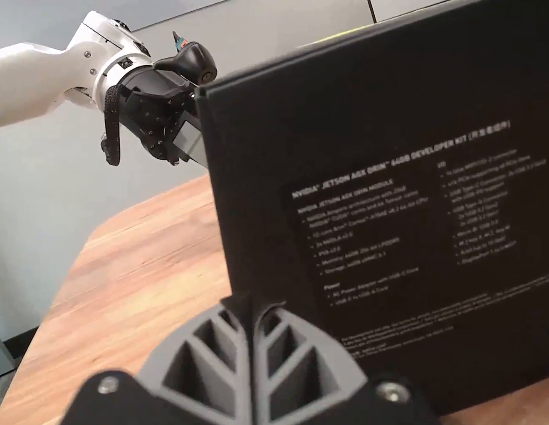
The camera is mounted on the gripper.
What's the spatial distance between pixel column 466, row 343 and pixel column 455, row 384? (Unit: centimeters) No need to be exact. -> 2 cm.
Tell me the distance from the viewpoint to pixel column 466, row 343. (Unit: centimeters) No need to be exact. -> 15 cm.
Please report the distance between the lens and pixel column 21, row 216. (Unit: centimeters) No need to be exact. -> 179 cm.
Can you tell how far pixel column 490, row 264 is from the camera? (Unit: centimeters) No need to be exact. -> 14 cm.
